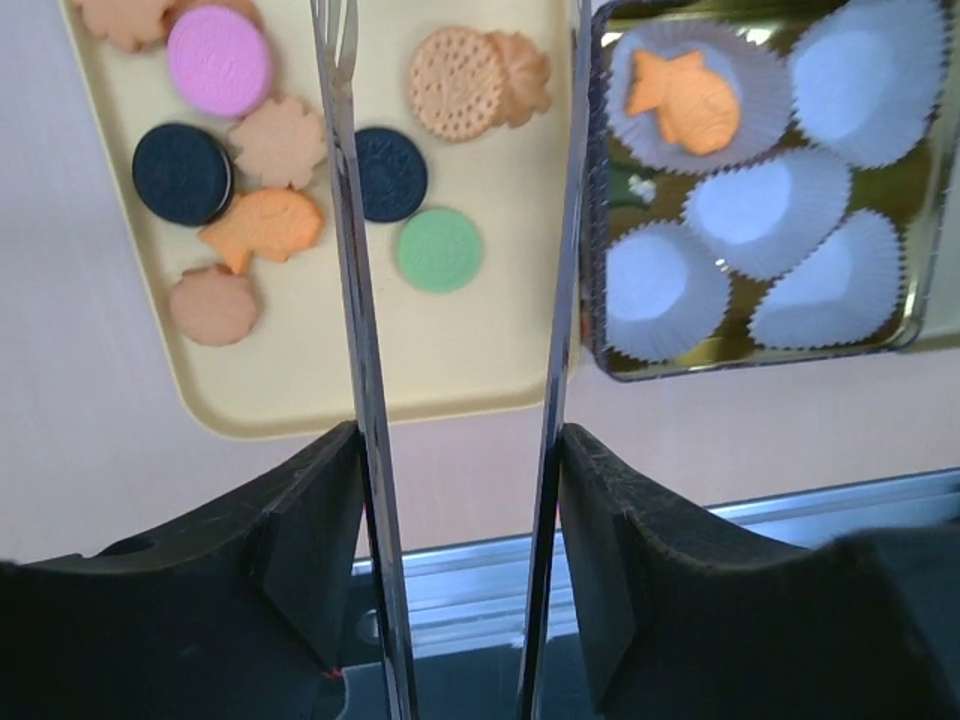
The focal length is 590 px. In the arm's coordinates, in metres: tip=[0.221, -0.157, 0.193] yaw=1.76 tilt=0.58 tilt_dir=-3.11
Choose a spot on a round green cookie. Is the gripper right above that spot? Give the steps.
Round green cookie: pixel (441, 248)
Spot straight below the gripper: (440, 296)
Offset right in the image ≈ 0.001 m
Offset up in the image ≈ 0.026 m
Image right, in the arm's axes = (cos(yaw), sin(yaw)) = (cos(1.76), sin(1.76)) = (-0.188, 0.982)
Image up, in the arm's axes = (-sin(yaw), cos(yaw)) = (-0.982, -0.188)
Move = offset right * image right + offset up * image up = 0.001 * (-0.188, 0.982) + 0.026 * (-0.982, -0.188) = (-0.026, -0.004) m
Goal = tip + move = (0.221, -0.157) + (-0.026, -0.004) = (0.195, -0.161) m
Distance to move = sqrt((-0.026)^2 + (-0.004)^2) = 0.026 m
Lined up (within 0.02 m)? 0.026 >= 0.02, so no
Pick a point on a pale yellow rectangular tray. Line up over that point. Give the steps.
Pale yellow rectangular tray: pixel (465, 351)
Spot straight below the gripper: (440, 296)
Offset right in the image ≈ 0.013 m
Offset up in the image ≈ -0.033 m
Image right, in the arm's axes = (cos(yaw), sin(yaw)) = (cos(1.76), sin(1.76)) = (-0.188, 0.982)
Image up, in the arm's axes = (-sin(yaw), cos(yaw)) = (-0.982, -0.188)
Move = offset right * image right + offset up * image up = 0.013 * (-0.188, 0.982) + (-0.033) * (-0.982, -0.188) = (0.030, 0.019) m
Goal = tip + move = (0.221, -0.157) + (0.030, 0.019) = (0.251, -0.138) m
Distance to move = sqrt(0.030^2 + 0.019^2) = 0.036 m
Lined up before moving (within 0.02 m)? 0.036 >= 0.02, so no
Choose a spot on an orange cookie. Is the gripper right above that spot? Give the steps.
Orange cookie: pixel (458, 78)
Spot straight below the gripper: (440, 296)
Offset right in the image ≈ 0.010 m
Offset up in the image ≈ 0.104 m
Image right, in the arm's axes = (cos(yaw), sin(yaw)) = (cos(1.76), sin(1.76)) = (-0.188, 0.982)
Image up, in the arm's axes = (-sin(yaw), cos(yaw)) = (-0.982, -0.188)
Move = offset right * image right + offset up * image up = 0.010 * (-0.188, 0.982) + 0.104 * (-0.982, -0.188) = (-0.104, -0.010) m
Goal = tip + move = (0.221, -0.157) + (-0.104, -0.010) = (0.117, -0.167) m
Distance to move = sqrt((-0.104)^2 + (-0.010)^2) = 0.104 m
Lined up (within 0.02 m)? 0.104 >= 0.02, so no
